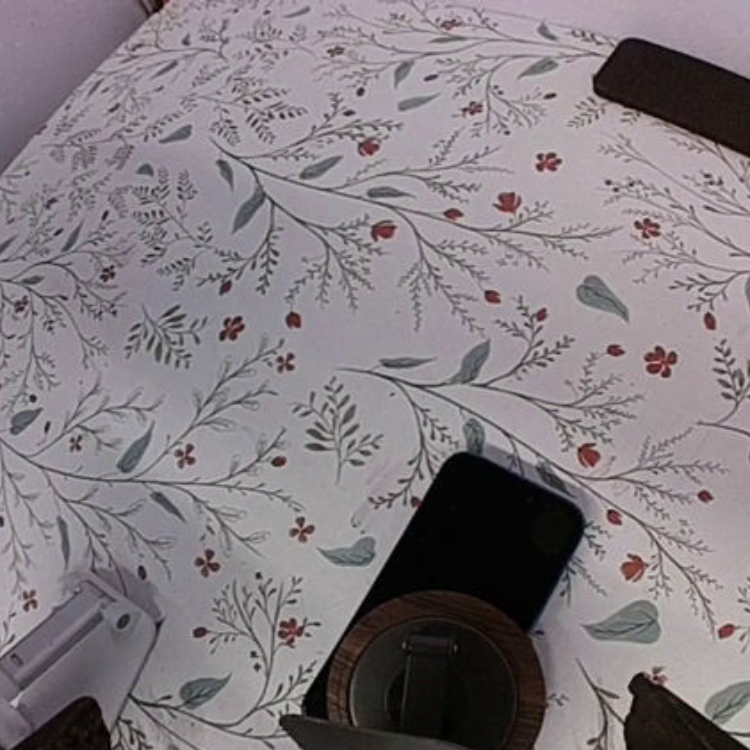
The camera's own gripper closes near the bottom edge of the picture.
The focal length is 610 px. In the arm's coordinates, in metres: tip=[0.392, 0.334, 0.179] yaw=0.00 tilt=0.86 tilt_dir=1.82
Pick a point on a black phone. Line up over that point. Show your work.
Black phone: at (720, 105)
Where the gripper would land: (469, 687)
Offset right in the image ≈ 0.194 m
Offset up in the image ≈ 0.308 m
Image right, in the arm's axes = (cos(yaw), sin(yaw)) = (cos(0.00), sin(0.00)) = (1.000, 0.000)
Image up, in the arm's axes = (-sin(yaw), cos(yaw)) = (0.000, 1.000)
Move = offset right × image right + offset up × image up = 0.194 × (1.000, 0.000) + 0.308 × (0.000, 1.000) = (0.194, 0.308) m
New position = tip + move = (0.392, 0.334) + (0.194, 0.308) = (0.586, 0.642) m
Distance to move = √(0.194² + 0.308²) = 0.364 m
Already lined up (within 0.02 m)? 0.364 ≥ 0.02, so no
